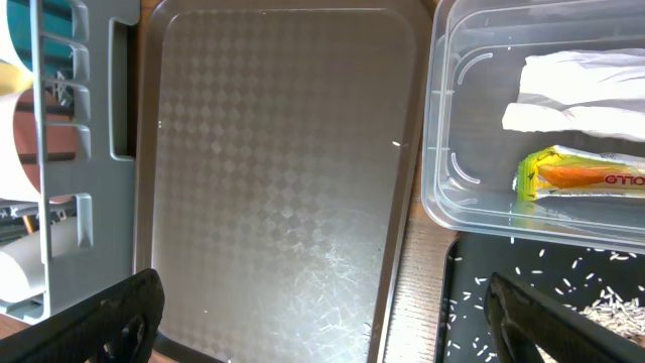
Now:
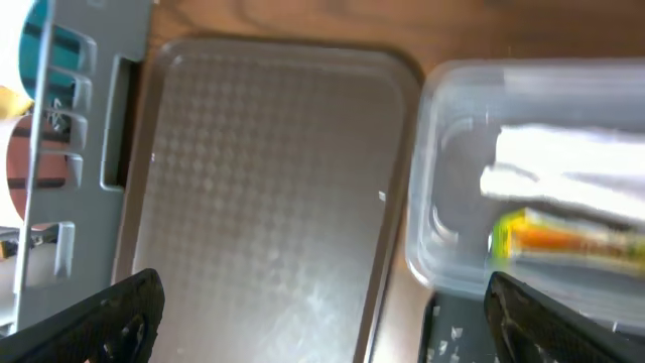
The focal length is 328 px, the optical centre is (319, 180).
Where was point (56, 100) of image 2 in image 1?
[59, 71]
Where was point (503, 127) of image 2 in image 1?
[528, 58]
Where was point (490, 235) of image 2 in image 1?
[515, 175]
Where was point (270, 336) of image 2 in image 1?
[291, 294]
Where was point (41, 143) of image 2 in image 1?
[46, 117]
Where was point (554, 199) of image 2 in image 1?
[587, 131]
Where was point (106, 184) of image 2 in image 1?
[116, 154]
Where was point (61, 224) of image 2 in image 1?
[78, 196]
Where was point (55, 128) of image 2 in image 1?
[58, 100]
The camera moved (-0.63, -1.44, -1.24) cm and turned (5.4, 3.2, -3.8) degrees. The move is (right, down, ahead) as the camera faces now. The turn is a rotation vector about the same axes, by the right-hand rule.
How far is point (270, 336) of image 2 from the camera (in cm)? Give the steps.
Same point in image 1: (291, 294)
Lens distortion: small
Without the rotation = (291, 294) rotated by (-5.4, -3.2, 3.8) degrees = (262, 328)
Disparity in x = 262 - 270 = -8 px, too small to triangulate
Depth by eye ≈ 33.1 cm
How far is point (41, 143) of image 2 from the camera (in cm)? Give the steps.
Same point in image 1: (46, 117)
Lens distortion: small
Without the rotation = (46, 117) rotated by (-5.4, -3.2, 3.8) degrees = (22, 127)
Disparity in x = 22 - 41 = -19 px
Pixels from centre = 22 - 319 = -297 px
Depth = (focal length × move right - pixels from centre × move ahead) / disparity = (328 × (-0.63) - (-297) × (-1.24)) / (-19) = (-206.64 - 368.28) / (-19) = -574.92 / (-19) = 30.3 cm
